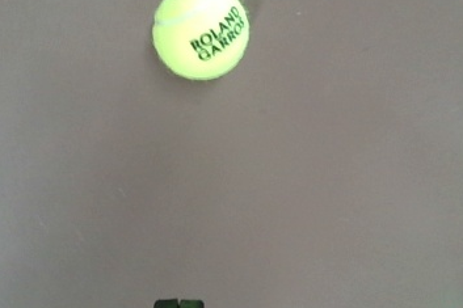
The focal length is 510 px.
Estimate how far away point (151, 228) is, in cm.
44.7
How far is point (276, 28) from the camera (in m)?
0.41
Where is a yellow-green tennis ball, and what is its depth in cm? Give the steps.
Location: (200, 33)
Opposite edges: (152, 30), (248, 30)
Span in pixels = 248 - 152 = 96 px
True span ≈ 6.6 cm
Distance = focal length * true span / span in pixels = 510 * 6.6 / 96 = 35.1 cm
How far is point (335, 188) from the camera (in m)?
0.47
